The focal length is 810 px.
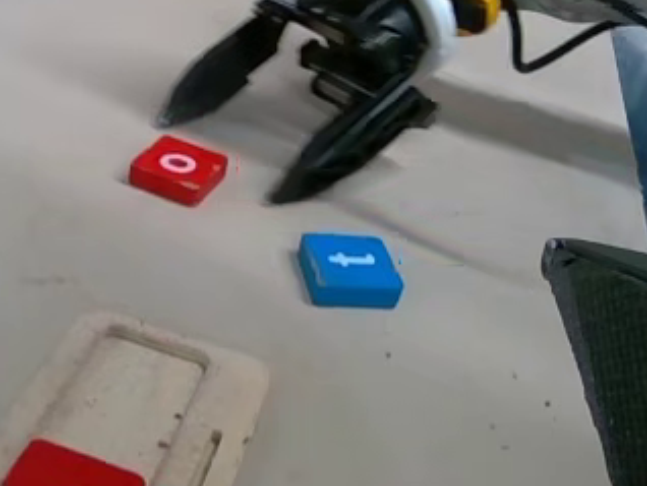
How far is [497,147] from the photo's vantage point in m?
0.413

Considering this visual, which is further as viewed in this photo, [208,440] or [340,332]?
[340,332]

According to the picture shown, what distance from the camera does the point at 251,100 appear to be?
392mm

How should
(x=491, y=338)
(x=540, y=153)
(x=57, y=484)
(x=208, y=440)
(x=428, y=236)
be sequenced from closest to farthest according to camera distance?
(x=57, y=484)
(x=208, y=440)
(x=491, y=338)
(x=428, y=236)
(x=540, y=153)

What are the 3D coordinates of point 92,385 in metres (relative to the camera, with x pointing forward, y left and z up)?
(0.219, 0.065, -0.040)

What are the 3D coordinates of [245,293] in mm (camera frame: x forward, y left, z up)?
(269, 27, -17)

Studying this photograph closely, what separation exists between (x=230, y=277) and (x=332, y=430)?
70 millimetres

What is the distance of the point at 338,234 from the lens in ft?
0.970

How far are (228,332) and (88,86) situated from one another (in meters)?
0.176

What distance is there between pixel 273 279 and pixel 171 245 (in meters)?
0.038

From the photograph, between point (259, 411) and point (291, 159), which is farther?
point (291, 159)

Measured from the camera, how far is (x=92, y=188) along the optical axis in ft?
0.984

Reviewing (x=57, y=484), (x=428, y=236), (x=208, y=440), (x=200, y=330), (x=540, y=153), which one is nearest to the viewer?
(x=57, y=484)

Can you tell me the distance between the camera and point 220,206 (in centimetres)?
31.0

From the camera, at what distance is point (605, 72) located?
0.545 metres

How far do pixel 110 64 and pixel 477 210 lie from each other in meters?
0.192

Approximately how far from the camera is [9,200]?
28.1cm

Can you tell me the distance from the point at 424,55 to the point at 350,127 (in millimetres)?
46

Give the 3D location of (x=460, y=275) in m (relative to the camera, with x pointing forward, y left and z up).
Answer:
(0.309, -0.050, -0.012)

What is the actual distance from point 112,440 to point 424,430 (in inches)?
3.54

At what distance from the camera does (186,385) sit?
0.227m

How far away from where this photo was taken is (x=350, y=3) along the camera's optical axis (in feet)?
1.125
